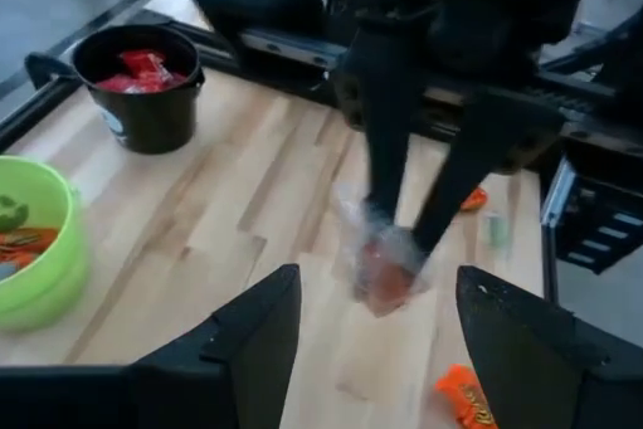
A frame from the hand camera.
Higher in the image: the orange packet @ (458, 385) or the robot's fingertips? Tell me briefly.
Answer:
In the image, the robot's fingertips appear higher than the orange packet @ (458, 385).
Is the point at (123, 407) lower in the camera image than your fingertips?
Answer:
Yes.
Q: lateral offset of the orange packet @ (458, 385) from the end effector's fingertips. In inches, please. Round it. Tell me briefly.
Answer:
Best guess: 4 in to the right.
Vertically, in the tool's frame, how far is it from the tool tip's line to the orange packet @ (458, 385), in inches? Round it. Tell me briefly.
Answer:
Target offset 10 in down.
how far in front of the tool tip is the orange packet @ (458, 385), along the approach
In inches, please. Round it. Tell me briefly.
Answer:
Close to 9 in.
